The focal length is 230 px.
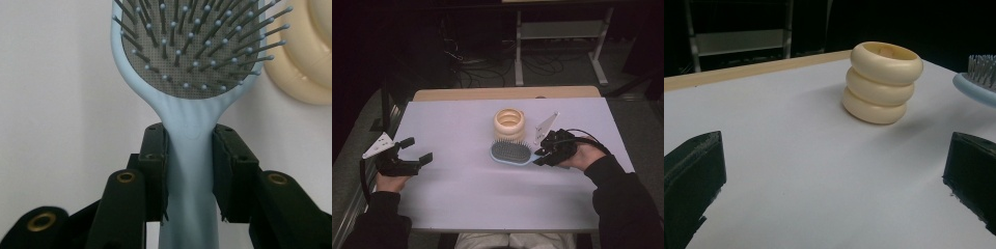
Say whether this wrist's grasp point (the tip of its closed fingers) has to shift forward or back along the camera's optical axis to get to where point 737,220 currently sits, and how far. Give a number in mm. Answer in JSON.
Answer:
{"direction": "forward", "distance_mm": 73}

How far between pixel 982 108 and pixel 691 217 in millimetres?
526

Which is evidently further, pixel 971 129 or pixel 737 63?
pixel 737 63

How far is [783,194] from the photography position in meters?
0.217

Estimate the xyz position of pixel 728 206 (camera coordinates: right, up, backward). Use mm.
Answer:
(-91, -74, -195)

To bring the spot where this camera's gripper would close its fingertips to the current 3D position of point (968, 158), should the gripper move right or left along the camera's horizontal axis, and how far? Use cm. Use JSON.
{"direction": "right", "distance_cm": 4.6}

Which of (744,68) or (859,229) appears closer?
(859,229)

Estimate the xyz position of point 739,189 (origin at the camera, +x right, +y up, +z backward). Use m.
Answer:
(-0.088, -0.063, -0.212)

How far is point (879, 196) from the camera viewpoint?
0.779 ft

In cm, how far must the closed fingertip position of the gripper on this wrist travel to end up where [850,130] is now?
21.1

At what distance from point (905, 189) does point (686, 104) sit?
30.7 centimetres

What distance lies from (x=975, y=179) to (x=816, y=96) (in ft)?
1.067

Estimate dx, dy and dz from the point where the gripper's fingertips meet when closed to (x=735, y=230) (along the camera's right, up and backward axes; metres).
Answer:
(-0.079, -0.080, -0.065)

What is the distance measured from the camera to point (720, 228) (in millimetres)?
178

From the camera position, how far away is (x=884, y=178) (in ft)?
0.855

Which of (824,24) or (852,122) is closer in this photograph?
(852,122)

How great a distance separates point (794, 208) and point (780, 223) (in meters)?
0.020

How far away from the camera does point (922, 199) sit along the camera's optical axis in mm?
245

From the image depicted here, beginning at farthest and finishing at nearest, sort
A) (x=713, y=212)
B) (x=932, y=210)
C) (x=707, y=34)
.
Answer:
(x=707, y=34), (x=932, y=210), (x=713, y=212)

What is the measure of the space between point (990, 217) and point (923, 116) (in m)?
0.340

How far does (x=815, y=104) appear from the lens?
364mm

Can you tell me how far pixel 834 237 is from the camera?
19.2cm

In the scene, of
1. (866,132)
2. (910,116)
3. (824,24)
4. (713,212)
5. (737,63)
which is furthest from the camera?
(824,24)

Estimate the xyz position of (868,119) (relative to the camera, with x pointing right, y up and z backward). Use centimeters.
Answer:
(5.6, 0.7, -33.5)

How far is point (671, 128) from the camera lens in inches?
10.29

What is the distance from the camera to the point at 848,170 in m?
0.259

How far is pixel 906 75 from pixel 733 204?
0.822 ft
